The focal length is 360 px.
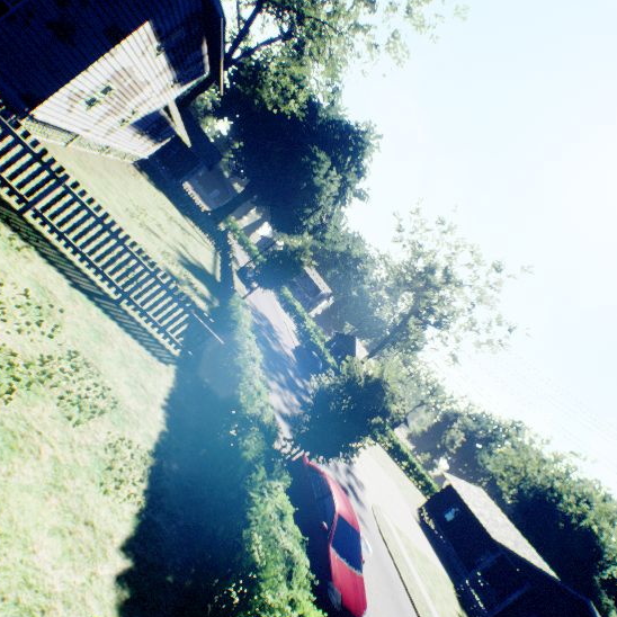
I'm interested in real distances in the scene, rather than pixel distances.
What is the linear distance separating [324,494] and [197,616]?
18.7ft

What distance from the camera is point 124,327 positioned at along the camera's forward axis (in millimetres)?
10330

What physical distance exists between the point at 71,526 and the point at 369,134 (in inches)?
2396

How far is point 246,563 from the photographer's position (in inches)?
209

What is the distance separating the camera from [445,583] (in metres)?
23.2

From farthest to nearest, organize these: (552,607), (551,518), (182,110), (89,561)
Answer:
(551,518), (182,110), (552,607), (89,561)

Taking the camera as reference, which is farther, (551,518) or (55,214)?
(551,518)

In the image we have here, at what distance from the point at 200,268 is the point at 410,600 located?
21.8 meters

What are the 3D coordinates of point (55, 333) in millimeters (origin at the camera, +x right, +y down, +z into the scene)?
(-5167, 542, 7679)

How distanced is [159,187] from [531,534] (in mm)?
66723

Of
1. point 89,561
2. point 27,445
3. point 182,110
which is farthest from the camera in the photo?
point 182,110

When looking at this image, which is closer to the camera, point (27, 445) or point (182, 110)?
point (27, 445)

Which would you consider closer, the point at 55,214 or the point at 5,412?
the point at 5,412

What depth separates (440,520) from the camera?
33279mm

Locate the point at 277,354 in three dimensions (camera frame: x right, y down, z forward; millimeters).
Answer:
(-2329, 3578, 27840)

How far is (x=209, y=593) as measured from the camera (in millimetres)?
5367

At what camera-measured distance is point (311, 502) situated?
10.2 meters

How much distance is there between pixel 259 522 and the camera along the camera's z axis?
5.93 meters

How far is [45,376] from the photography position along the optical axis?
261 inches

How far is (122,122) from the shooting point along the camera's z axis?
20037 millimetres

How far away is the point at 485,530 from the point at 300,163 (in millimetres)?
44511

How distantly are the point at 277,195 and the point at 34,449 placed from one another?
47747mm

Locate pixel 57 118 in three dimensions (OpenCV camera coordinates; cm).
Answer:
(-925, -700, 1422)
